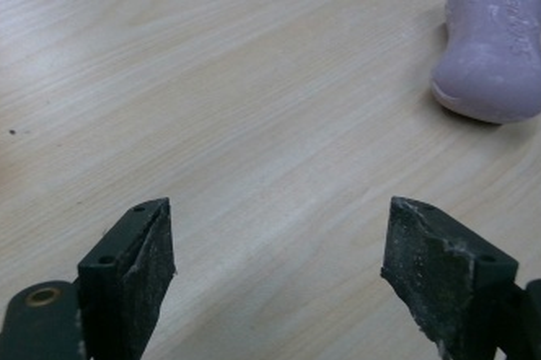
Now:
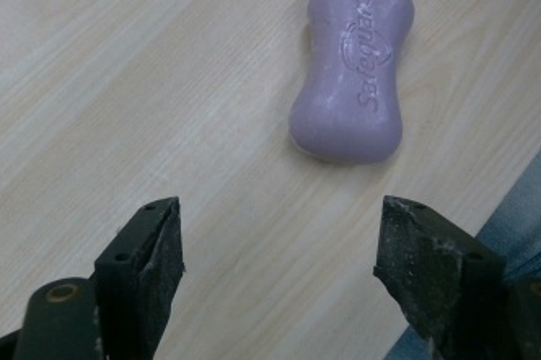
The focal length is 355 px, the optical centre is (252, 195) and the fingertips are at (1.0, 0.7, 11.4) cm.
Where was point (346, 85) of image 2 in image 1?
[497, 38]
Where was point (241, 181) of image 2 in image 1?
[373, 125]
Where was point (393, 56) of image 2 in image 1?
[539, 29]
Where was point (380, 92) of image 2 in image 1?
[532, 48]
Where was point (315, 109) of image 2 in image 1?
[466, 53]
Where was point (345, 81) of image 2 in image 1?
[497, 36]
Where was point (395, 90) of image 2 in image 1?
out of view
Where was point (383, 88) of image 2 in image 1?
[535, 46]
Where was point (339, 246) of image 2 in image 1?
[477, 200]
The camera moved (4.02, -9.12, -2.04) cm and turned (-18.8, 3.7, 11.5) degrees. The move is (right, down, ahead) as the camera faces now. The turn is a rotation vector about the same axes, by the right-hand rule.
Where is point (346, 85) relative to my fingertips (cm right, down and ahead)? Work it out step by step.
Same point in image 1: (497, 38)
Lens distortion: small
With the camera's turn undone = (497, 38) rotated by (18.8, -3.7, -11.5) degrees = (467, -179)
Parallax in y = -179 - 85 = -264 px
Pixels from centre = -179 - 195 = -374 px
Depth = (focal length * move down - pixels from centre * move ahead) / parallax = (355 * (-9.12) - (-374) * (-2.04)) / (-264) = (-3237.6 - 762.96) / (-264) = -4000.56 / (-264) = 15.2 cm
Right of the camera = (x - centre x) * depth / focal length = (346 - 252) * 15.2 / 355 = 4.0 cm
Down from the camera = (y - centre y) * depth / focal length = (85 - 195) * 15.2 / 355 = -4.7 cm
Offset = (right, down, depth) - fingertips = (4.0, -4.7, 15.2) - (1.0, 0.7, 11.4) = (3.0, -5.4, 3.8) cm
Between the fingers? no
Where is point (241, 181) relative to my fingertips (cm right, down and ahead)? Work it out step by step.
Same point in image 1: (373, 125)
Lens distortion: small
With the camera's turn undone = (373, 125) rotated by (18.8, -3.7, -11.5) degrees = (332, -31)
Parallax in y = -31 - 181 = -212 px
Pixels from centre = -31 - 195 = -226 px
Depth = (focal length * move down - pixels from centre * move ahead) / parallax = (355 * (-9.12) - (-226) * (-2.04)) / (-212) = (-3237.6 - 461.04) / (-212) = -3698.64 / (-212) = 17.4 cm
Right of the camera = (x - centre x) * depth / focal length = (241 - 252) * 17.4 / 355 = -0.5 cm
Down from the camera = (y - centre y) * depth / focal length = (181 - 195) * 17.4 / 355 = -0.7 cm
Offset = (right, down, depth) - fingertips = (-0.5, -0.7, 17.4) - (1.0, 0.7, 11.4) = (-1.5, -1.4, 6.0) cm
Between the fingers? no
